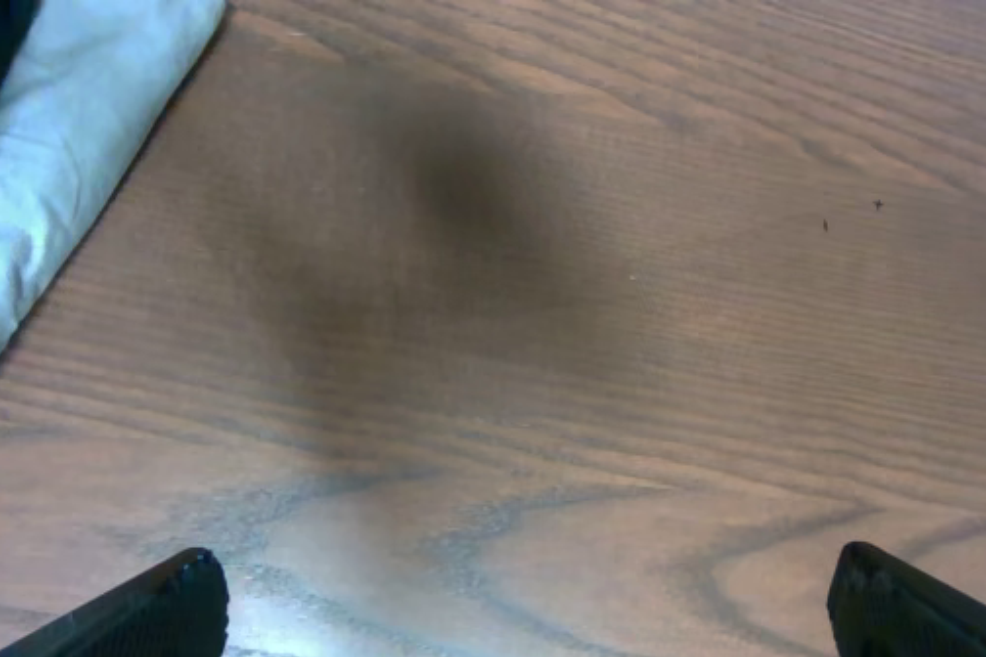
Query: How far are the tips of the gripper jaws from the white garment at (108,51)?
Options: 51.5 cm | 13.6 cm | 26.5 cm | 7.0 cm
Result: 26.5 cm
